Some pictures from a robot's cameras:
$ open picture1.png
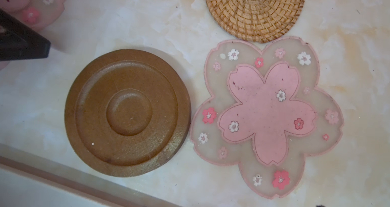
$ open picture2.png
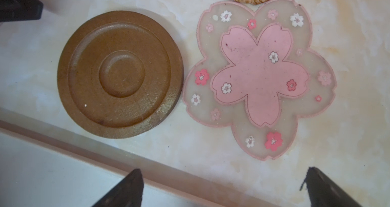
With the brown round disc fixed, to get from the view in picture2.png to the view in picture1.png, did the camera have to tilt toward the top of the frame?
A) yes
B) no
A
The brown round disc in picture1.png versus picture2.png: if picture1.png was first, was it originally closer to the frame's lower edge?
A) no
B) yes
B
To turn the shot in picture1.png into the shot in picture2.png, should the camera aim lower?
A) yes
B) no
A
